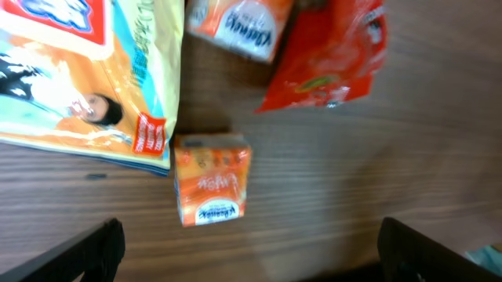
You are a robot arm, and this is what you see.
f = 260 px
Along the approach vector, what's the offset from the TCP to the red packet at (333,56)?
8.7 centimetres
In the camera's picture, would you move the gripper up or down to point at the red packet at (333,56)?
up
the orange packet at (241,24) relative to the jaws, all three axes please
left: 0.5 centimetres, up: 6.9 centimetres, forward: 7.7 centimetres
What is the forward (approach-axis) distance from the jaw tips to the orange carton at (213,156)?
8.1 centimetres
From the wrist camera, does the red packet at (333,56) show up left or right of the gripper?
right
